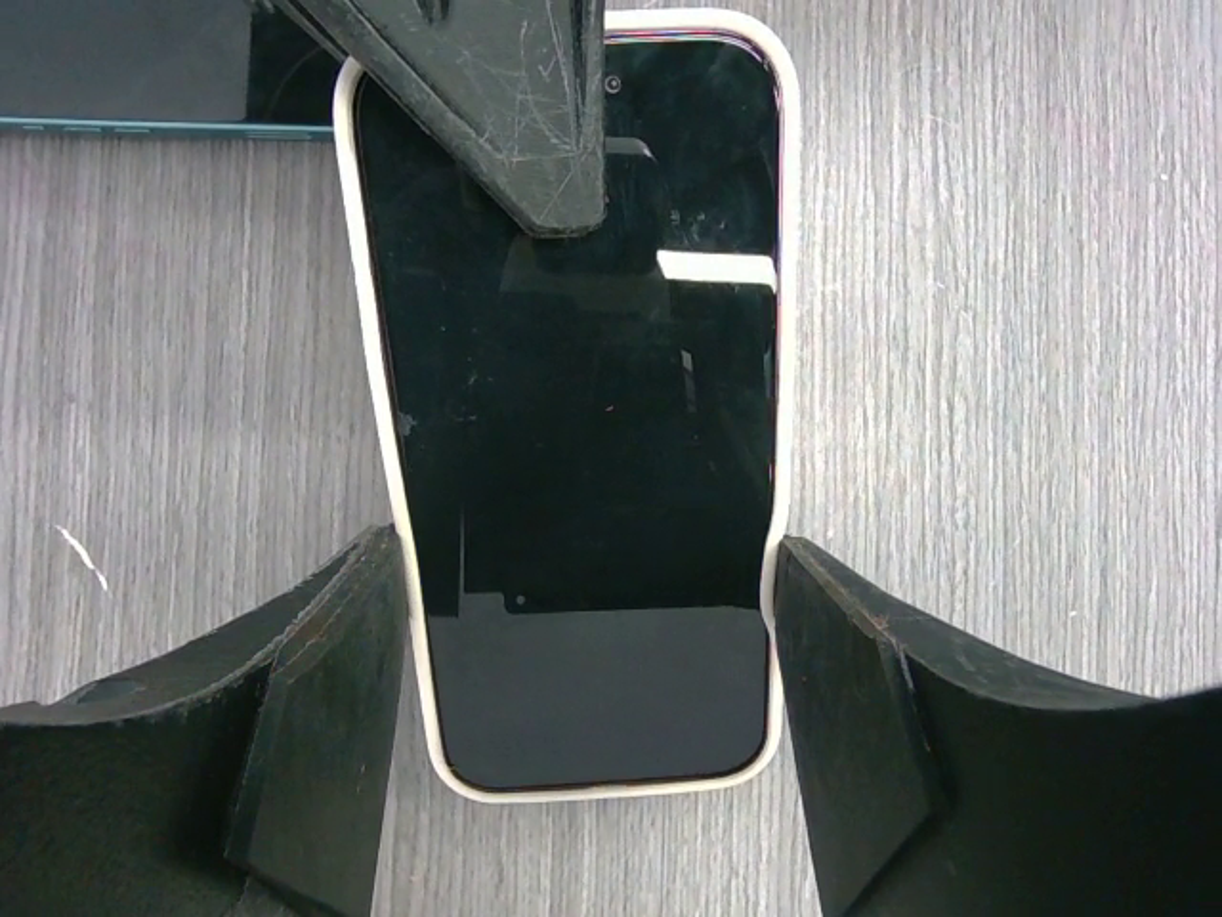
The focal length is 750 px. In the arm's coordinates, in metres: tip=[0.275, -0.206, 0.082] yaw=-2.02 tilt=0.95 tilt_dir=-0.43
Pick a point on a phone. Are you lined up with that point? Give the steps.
Phone: at (583, 396)
Where the gripper would land, going straight down: (595, 554)
Error right in the picture ≈ -0.001 m
Error up in the picture ≈ 0.028 m
Picture right, in the arm's axes = (cos(yaw), sin(yaw)) = (cos(-2.02), sin(-2.02)) = (-0.434, -0.901)
Picture up, in the arm's axes = (-sin(yaw), cos(yaw)) = (0.901, -0.434)
Move = error right × picture right + error up × picture up = -0.001 × (-0.434, -0.901) + 0.028 × (0.901, -0.434) = (0.026, -0.011) m
Goal = tip + move = (0.275, -0.206) + (0.026, -0.011) = (0.301, -0.217) m
Distance to move = √(0.026² + (-0.011)²) = 0.028 m
Lined up (within 0.02 m)? 0.028 ≥ 0.02, so no
